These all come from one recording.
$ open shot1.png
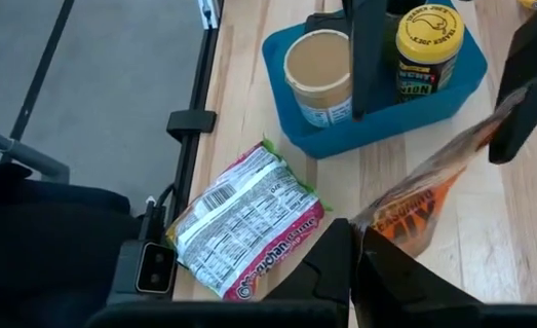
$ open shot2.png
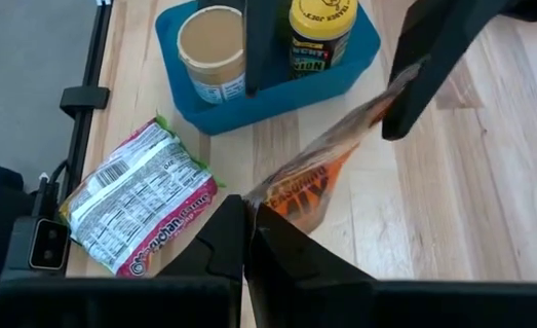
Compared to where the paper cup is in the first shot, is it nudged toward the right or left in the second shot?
Left.

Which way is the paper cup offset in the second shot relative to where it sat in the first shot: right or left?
Left.

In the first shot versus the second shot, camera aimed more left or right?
Left.

